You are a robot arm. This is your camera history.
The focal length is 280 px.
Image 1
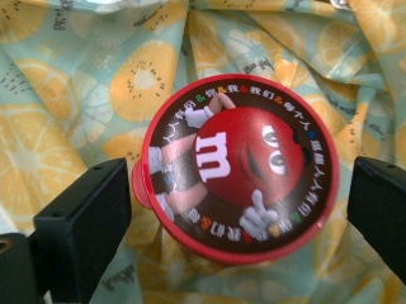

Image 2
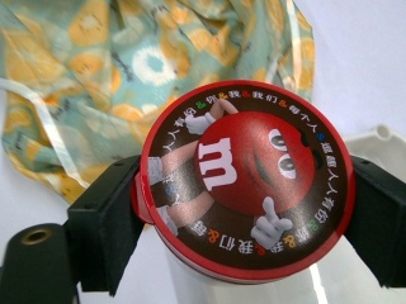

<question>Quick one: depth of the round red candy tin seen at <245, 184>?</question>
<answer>roughly 80 mm</answer>
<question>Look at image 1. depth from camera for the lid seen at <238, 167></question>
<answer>roughly 112 mm</answer>
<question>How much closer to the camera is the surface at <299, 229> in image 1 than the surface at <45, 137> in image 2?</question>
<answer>100 mm</answer>
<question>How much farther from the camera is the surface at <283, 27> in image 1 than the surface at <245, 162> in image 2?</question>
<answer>85 mm</answer>
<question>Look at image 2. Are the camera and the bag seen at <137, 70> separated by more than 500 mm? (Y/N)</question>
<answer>N</answer>
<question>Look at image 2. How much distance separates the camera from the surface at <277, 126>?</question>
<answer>roughly 88 mm</answer>
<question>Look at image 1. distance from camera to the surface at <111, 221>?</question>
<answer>roughly 81 mm</answer>
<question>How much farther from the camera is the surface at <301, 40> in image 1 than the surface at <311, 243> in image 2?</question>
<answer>91 mm</answer>
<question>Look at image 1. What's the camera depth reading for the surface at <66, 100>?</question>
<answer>roughly 149 mm</answer>
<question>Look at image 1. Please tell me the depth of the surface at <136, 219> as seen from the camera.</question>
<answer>roughly 130 mm</answer>
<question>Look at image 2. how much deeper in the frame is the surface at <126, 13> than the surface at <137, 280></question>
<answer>roughly 65 mm</answer>
